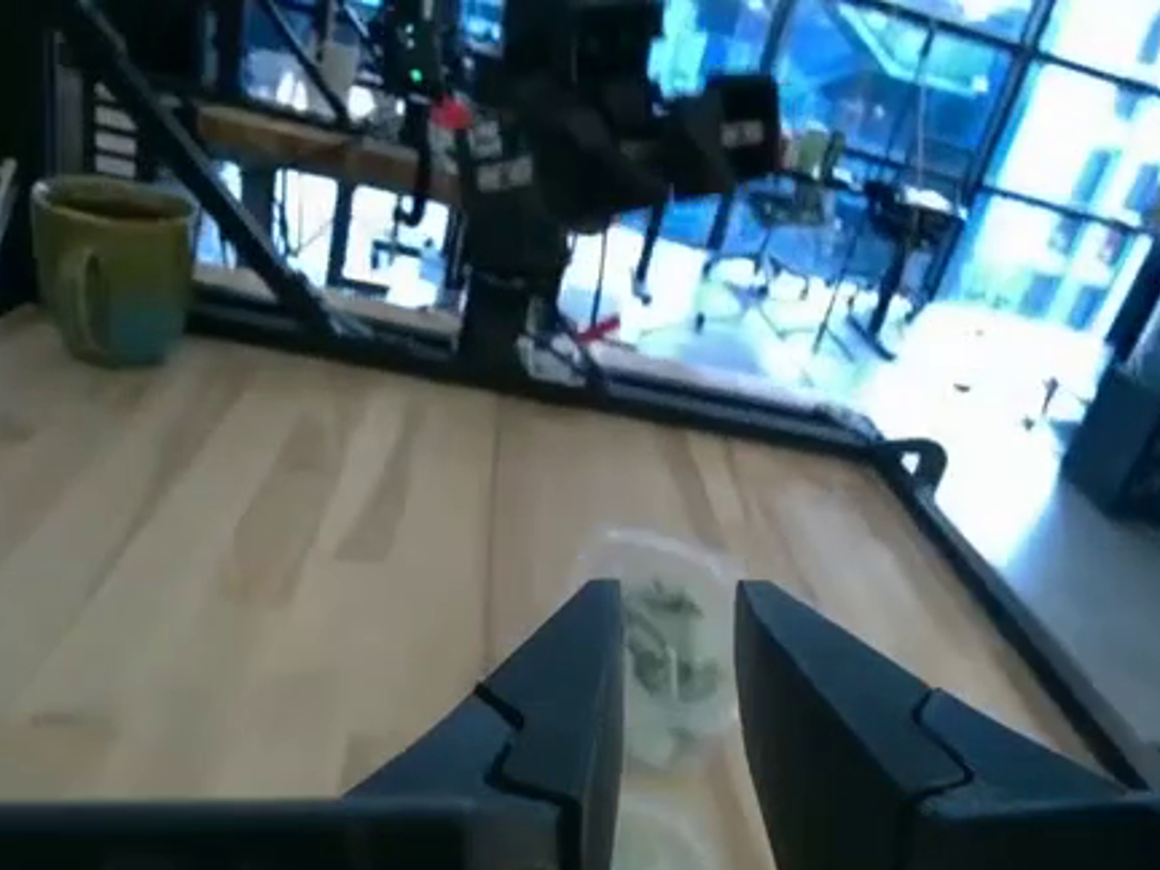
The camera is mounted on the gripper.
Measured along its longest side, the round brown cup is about 13.2 cm.
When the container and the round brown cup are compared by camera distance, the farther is the round brown cup.
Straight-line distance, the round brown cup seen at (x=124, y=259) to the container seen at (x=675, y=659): 43.1 cm.
